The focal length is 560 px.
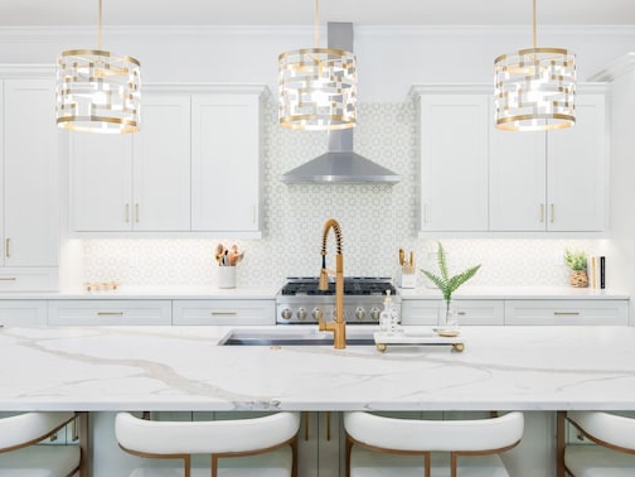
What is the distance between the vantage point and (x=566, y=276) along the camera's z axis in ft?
14.4

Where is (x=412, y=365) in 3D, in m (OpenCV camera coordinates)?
(0.34, 0.46, 2.00)

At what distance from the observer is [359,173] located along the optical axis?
392 cm

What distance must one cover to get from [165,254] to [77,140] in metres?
1.07

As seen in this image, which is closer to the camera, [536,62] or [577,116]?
[536,62]

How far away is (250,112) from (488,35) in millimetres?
1984

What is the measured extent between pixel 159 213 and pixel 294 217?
3.40 feet

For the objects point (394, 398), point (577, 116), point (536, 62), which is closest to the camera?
point (394, 398)

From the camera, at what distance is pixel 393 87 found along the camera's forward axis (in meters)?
4.43

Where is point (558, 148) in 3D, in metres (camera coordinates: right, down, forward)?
(1.76, -0.66, 3.99)

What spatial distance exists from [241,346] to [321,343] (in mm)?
397

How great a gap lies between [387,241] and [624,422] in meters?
3.03

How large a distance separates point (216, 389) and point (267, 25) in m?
3.40

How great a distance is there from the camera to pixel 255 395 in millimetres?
1659

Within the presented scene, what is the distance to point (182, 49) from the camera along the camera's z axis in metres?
4.48

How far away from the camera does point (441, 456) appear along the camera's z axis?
1.79m

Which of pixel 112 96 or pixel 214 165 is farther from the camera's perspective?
pixel 214 165

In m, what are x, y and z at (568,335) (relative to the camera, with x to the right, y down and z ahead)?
(1.14, 0.44, 2.49)

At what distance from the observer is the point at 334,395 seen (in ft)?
5.42

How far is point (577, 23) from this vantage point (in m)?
4.24

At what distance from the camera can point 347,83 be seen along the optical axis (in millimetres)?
2106

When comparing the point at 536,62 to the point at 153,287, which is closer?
the point at 536,62

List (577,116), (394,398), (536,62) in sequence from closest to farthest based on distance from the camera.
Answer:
1. (394,398)
2. (536,62)
3. (577,116)
